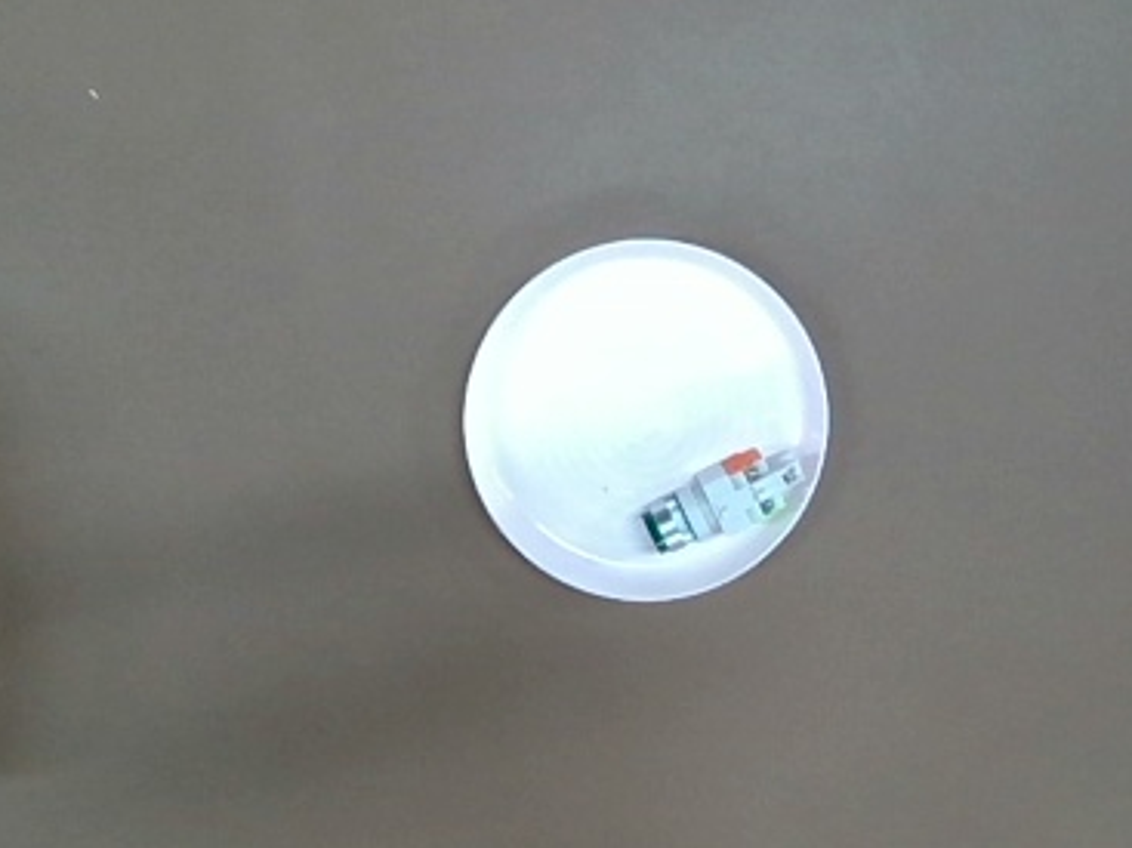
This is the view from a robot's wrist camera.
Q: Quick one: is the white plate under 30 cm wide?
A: Yes.
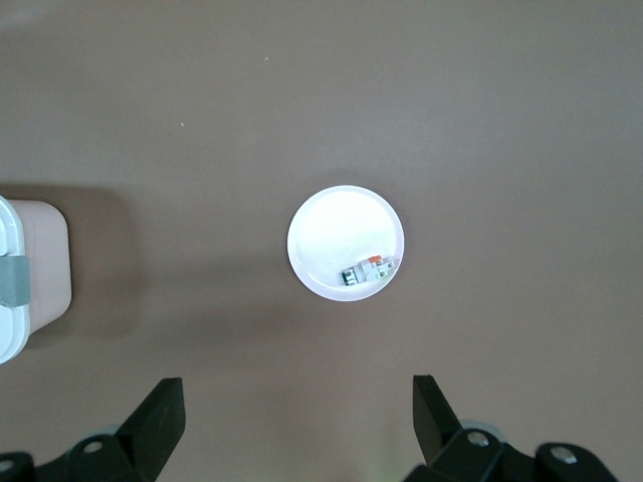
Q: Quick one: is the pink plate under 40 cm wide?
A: Yes.
